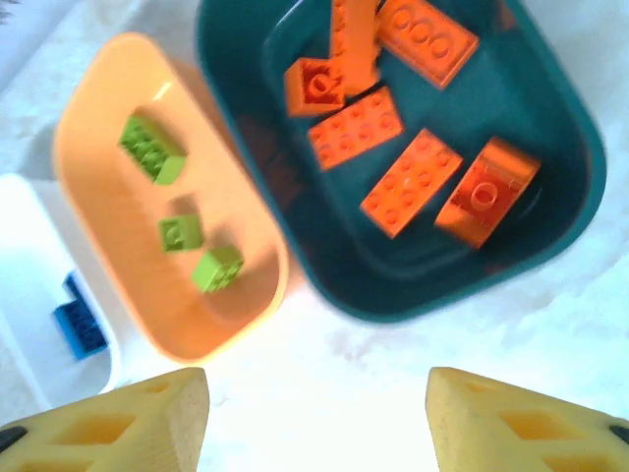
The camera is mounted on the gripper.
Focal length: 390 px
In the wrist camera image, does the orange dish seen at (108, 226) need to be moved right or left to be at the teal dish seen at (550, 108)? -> right
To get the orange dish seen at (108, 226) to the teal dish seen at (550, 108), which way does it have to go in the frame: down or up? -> up
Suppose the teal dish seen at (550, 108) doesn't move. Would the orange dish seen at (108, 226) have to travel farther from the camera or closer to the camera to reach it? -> closer
